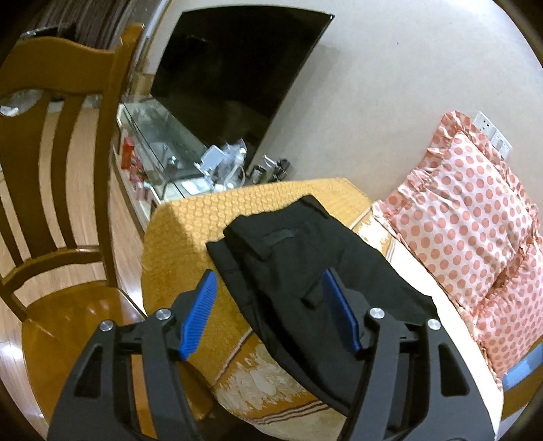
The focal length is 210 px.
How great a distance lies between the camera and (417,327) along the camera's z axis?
0.207 feet

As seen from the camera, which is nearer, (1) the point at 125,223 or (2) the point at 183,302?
(2) the point at 183,302

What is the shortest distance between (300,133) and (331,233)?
610 mm

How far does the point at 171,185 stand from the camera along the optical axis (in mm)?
737

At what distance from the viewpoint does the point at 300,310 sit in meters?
0.166

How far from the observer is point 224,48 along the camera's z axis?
0.674 metres

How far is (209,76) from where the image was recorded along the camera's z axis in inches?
30.11

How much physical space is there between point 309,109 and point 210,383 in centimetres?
87.7

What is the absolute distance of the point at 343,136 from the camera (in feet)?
2.191

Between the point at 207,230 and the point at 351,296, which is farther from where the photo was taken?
the point at 207,230

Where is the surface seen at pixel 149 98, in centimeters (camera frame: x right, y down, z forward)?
(-108.3, -110.2, 140.0)

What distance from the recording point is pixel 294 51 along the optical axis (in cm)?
50.8

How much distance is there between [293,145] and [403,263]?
0.601 metres

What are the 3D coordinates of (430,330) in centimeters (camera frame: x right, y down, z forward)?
(6.0, 4.1, 5.3)

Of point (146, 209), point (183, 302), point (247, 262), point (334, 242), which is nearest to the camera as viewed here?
point (183, 302)

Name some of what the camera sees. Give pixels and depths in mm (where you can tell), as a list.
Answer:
- black pants (288, 258): 204 mm
- yellow patterned cover (183, 237): 212 mm
- dark TV (237, 68): 661 mm
- cluttered glass stand (162, 146)
- wooden chair (67, 170)

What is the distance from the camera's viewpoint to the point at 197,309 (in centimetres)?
8.0

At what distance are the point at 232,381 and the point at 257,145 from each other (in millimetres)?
677
